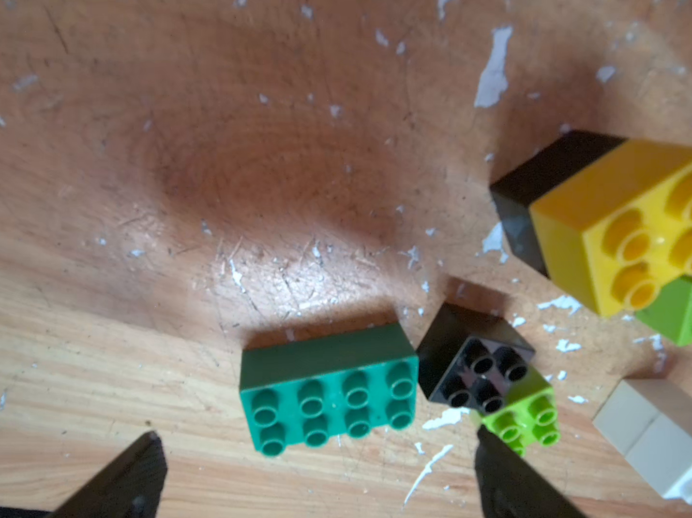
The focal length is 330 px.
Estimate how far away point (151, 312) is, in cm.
11.4
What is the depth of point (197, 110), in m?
0.09
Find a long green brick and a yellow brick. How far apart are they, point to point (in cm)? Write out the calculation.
Long green brick: pixel (323, 388), depth ≈ 11.6 cm
Yellow brick: pixel (624, 223), depth ≈ 7.8 cm
Difference across the image ≈ 8.7 cm
Depth difference = 11.6 − 7.8 = 3.8 cm
Distance = √(difference across the image² + depth difference²) = √(8.7² + 3.8²) = 9.5 cm
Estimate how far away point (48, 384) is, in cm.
12.1
